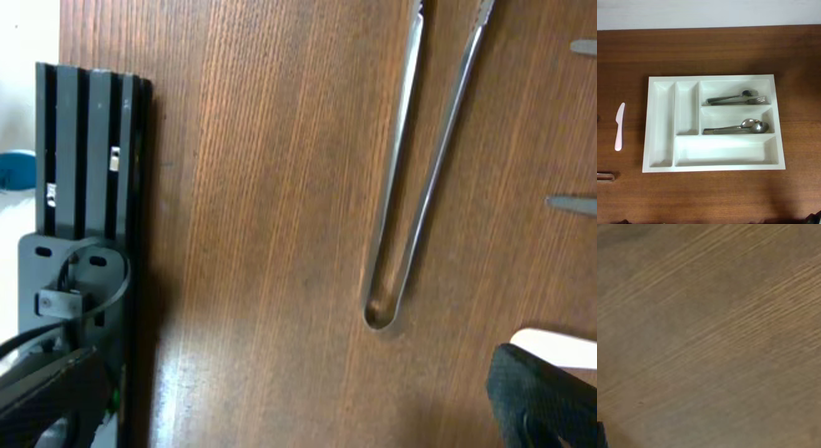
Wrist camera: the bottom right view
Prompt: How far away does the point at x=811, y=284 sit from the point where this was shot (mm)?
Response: 253 mm

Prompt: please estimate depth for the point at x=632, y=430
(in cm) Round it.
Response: 35 cm

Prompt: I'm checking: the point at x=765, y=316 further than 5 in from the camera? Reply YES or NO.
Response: YES

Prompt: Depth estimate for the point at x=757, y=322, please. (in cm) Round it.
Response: 28 cm

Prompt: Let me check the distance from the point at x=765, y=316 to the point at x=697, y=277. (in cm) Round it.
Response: 5 cm

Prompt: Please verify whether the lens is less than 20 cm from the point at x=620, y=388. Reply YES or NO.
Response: NO

